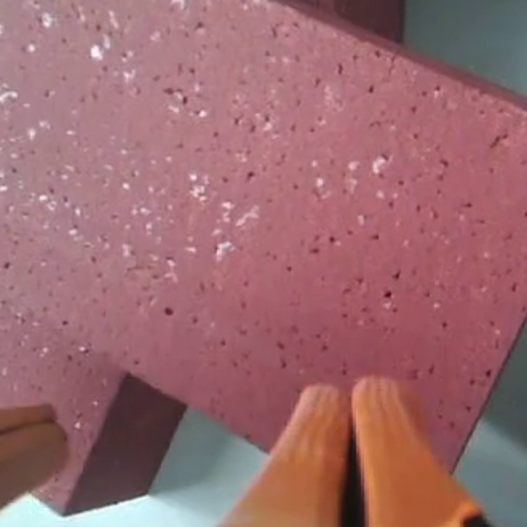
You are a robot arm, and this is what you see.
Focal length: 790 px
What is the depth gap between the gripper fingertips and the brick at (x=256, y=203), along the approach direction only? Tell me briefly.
About 10.2 cm.
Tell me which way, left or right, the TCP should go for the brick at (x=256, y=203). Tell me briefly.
For the brick at (x=256, y=203), it's left.
